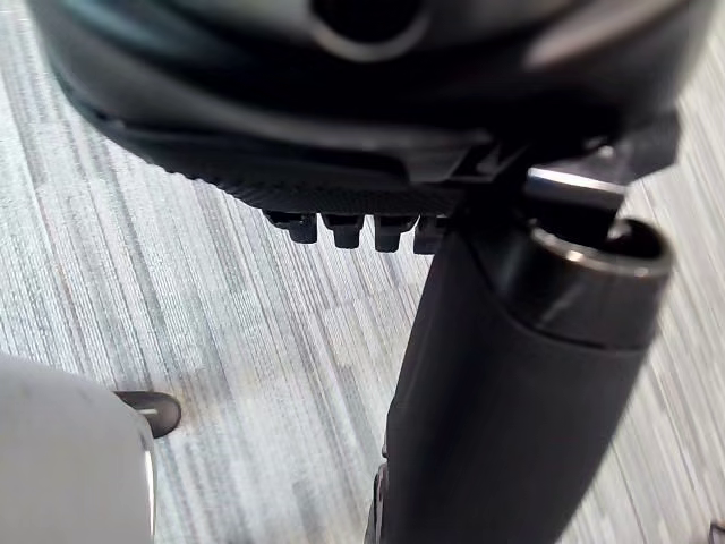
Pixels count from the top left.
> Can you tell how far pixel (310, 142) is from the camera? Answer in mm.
~47 mm
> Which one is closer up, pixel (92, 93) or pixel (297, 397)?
Pixel (92, 93)
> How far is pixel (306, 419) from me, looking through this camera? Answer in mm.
~544 mm
